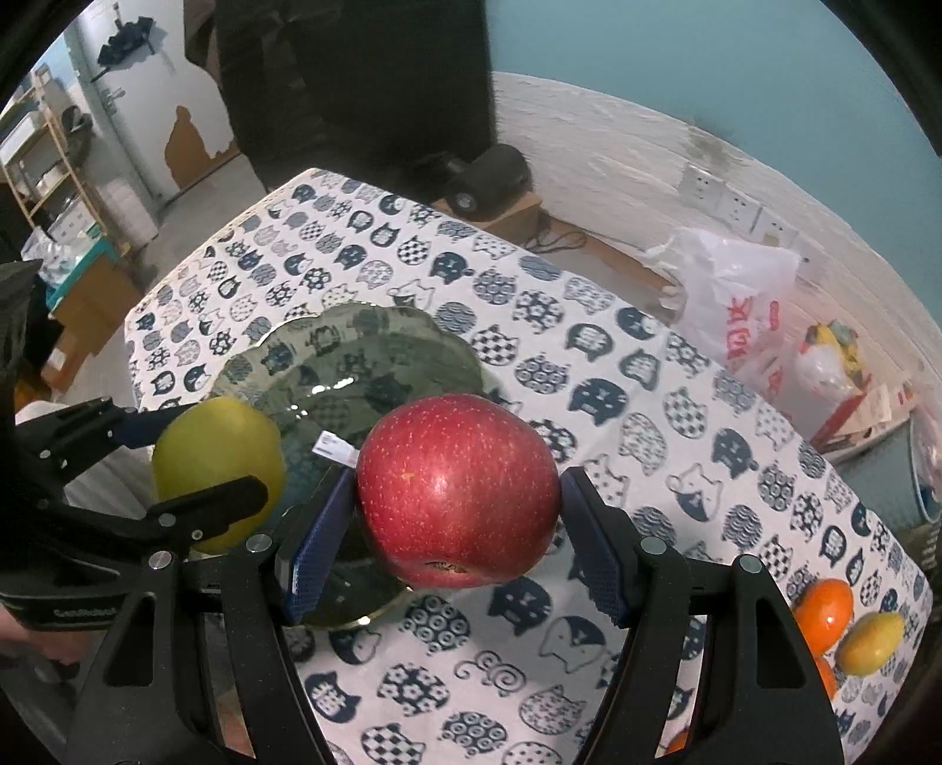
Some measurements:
Of the small yellow fruit near x=221, y=442 or the red apple near x=456, y=479, which would a left-moving sweep hit last?
the small yellow fruit
If you stood behind the lens, would the red apple near x=456, y=479 be on your right compared to the small yellow fruit near x=221, y=442?
yes
